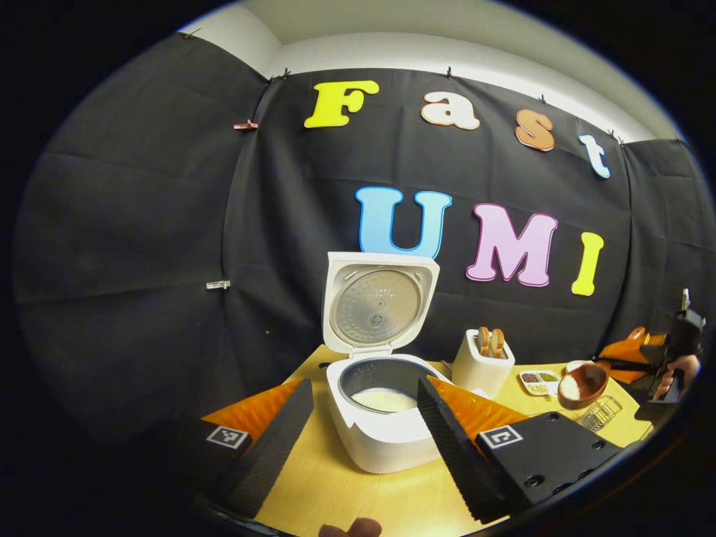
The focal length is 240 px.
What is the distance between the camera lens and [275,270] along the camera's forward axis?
2.819ft

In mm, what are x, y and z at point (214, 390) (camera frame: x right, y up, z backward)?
(-589, -557, -715)

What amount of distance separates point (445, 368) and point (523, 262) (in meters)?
0.51

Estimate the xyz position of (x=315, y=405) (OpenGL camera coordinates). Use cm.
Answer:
(-10.4, -37.4, -48.0)

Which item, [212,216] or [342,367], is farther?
[212,216]

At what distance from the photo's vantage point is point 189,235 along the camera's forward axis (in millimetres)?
644

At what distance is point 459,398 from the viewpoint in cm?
10.1

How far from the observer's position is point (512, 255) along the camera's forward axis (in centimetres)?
70.5

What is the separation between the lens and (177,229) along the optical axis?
59.2cm

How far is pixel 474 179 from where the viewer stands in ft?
2.30

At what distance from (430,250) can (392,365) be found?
1.478 ft

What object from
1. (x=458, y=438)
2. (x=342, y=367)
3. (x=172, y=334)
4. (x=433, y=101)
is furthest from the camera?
(x=433, y=101)

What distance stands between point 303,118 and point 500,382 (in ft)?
3.95

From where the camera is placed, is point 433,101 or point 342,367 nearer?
point 342,367

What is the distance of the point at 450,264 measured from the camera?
766 millimetres

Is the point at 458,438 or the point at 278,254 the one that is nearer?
the point at 458,438

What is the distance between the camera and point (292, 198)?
803mm

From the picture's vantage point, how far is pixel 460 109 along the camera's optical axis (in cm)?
65.9

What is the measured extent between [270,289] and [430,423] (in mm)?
849

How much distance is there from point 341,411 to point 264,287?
0.66 metres

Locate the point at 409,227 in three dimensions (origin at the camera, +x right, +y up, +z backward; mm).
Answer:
(172, 157, -769)

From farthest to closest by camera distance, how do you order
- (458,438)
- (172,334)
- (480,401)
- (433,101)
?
(433,101)
(172,334)
(480,401)
(458,438)

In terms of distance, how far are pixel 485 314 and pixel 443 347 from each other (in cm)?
21.0
